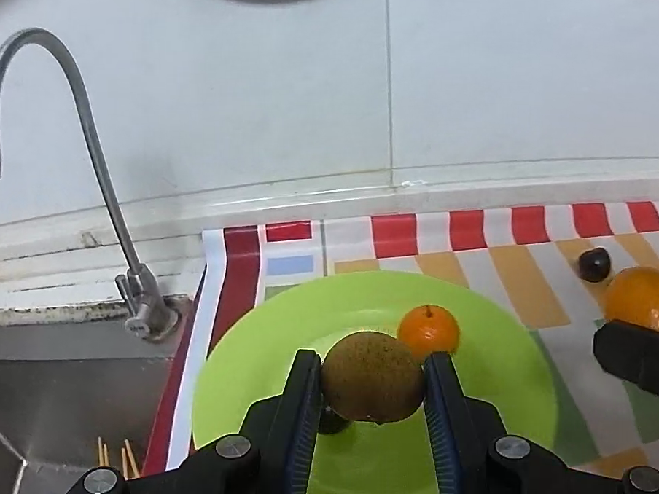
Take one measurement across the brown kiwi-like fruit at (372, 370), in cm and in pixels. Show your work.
Real size ~ 2.3 cm
Edge pixels: (372, 331), (372, 421)
Size in the image = 421 - 331 = 90 px
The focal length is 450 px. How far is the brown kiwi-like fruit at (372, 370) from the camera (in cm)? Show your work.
Depth = focal length * real size / size in the image = 450 * 2.3 / 90 = 11.5 cm
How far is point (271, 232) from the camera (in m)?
0.401
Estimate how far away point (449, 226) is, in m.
0.415
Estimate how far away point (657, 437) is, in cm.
22.7
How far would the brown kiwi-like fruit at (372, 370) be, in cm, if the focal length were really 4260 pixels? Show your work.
Depth = focal length * real size / size in the image = 4260 * 2.3 / 90 = 108.9 cm
